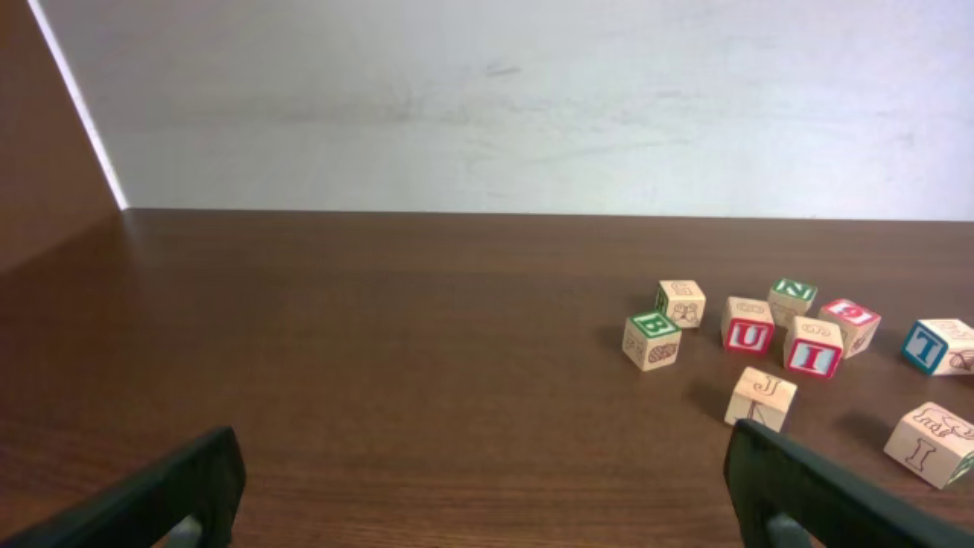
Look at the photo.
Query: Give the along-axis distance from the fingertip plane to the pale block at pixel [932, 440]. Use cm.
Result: 13.6cm
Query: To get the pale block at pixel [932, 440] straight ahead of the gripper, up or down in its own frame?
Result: down
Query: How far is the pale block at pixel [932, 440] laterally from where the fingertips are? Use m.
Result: 0.250m to the right
